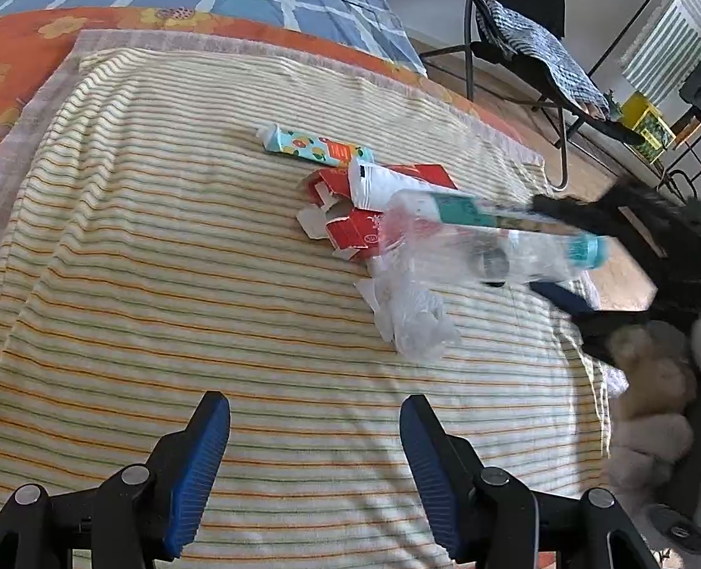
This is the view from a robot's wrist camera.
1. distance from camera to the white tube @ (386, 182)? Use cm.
26.0
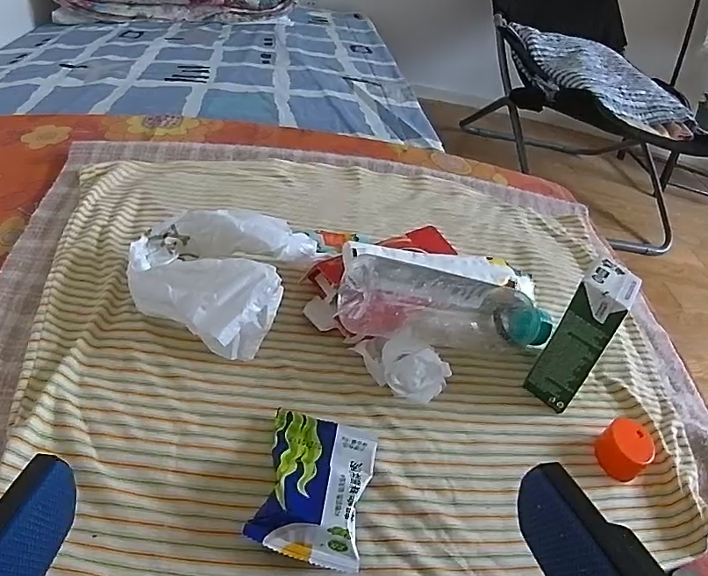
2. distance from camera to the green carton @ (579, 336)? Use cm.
35.9
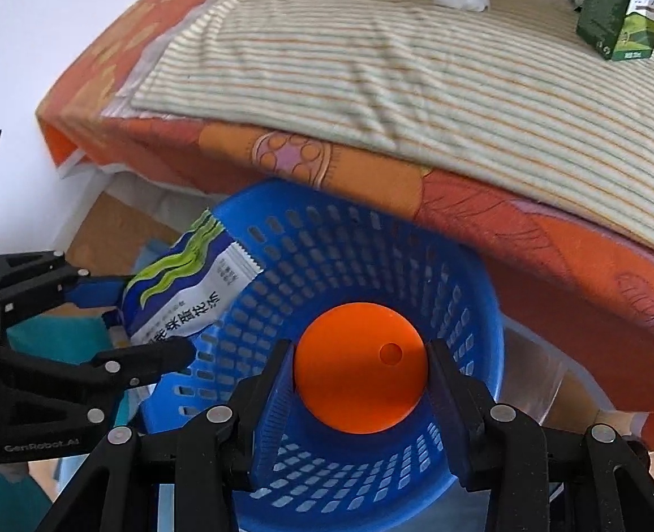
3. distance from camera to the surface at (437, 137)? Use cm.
16.5
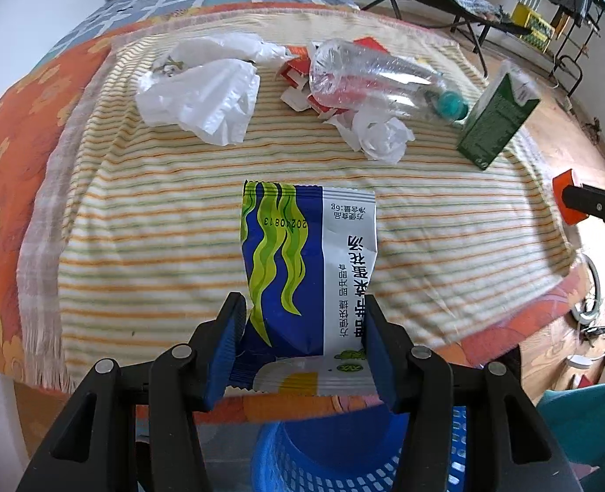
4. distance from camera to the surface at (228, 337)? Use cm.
9.0
